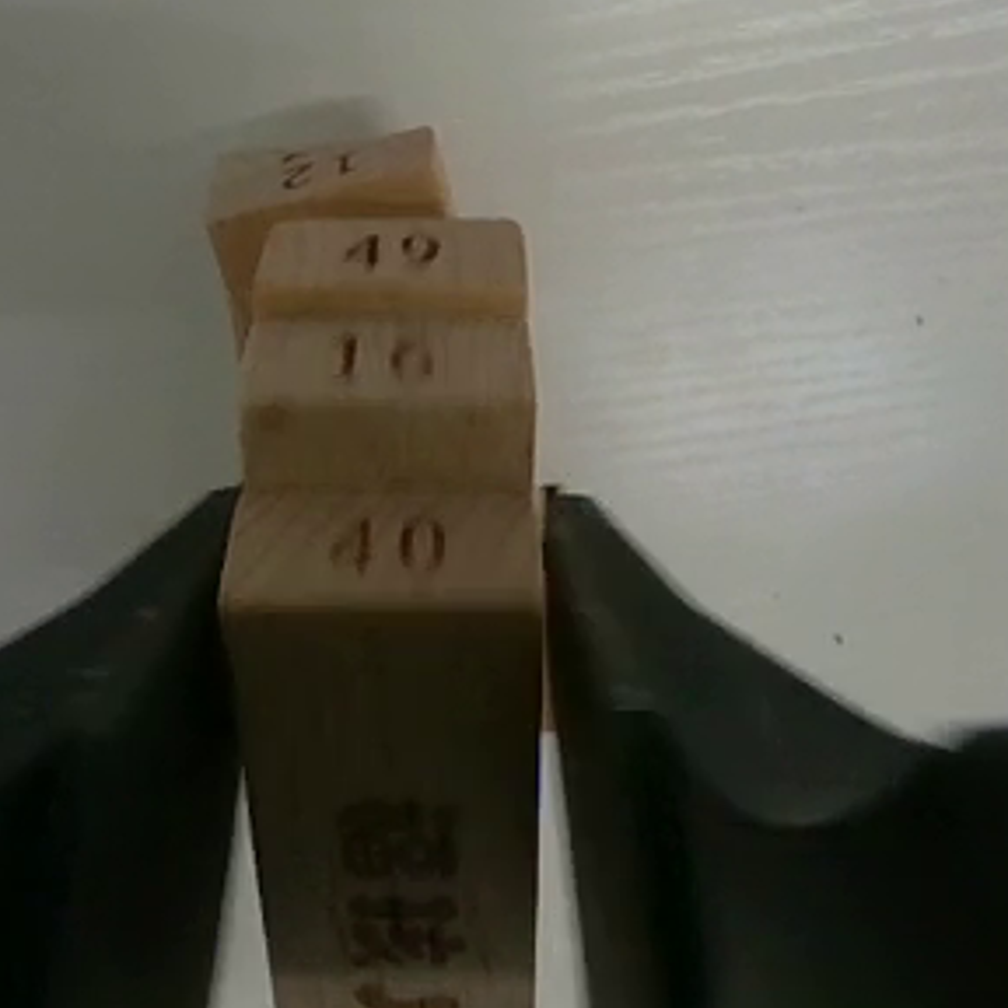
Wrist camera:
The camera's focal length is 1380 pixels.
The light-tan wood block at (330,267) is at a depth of 0.13 m.
